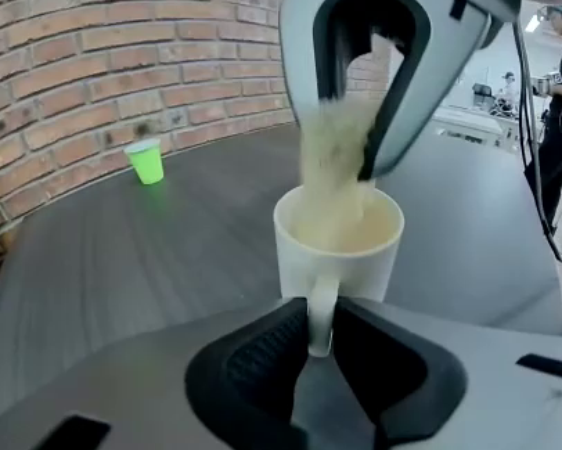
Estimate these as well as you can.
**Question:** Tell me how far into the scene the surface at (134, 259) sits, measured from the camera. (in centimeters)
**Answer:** 26.0 cm

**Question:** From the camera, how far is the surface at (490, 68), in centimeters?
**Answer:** 193.7 cm

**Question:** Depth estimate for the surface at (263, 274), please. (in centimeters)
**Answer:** 22.4 cm

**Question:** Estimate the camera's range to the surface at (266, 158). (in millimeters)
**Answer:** 514 mm

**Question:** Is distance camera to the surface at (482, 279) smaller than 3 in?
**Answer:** No

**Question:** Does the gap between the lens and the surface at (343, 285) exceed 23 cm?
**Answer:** No

